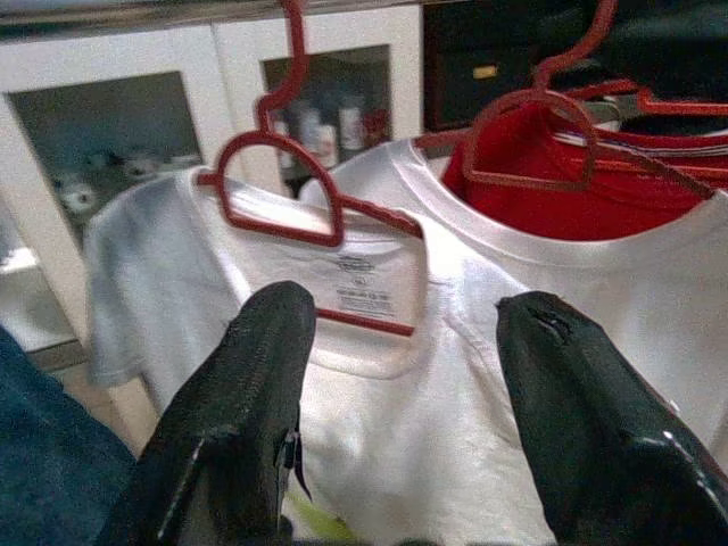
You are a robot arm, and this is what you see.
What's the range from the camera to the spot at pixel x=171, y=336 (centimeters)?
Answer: 36.0 cm
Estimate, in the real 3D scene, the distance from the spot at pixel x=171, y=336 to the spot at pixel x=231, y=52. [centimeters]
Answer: 53.7 cm
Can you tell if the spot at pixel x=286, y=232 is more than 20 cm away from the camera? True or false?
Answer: true
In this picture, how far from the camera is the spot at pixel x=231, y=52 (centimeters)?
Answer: 72.2 cm
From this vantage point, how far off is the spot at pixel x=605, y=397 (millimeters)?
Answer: 65 mm
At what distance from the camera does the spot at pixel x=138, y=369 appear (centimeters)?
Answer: 39.8 cm
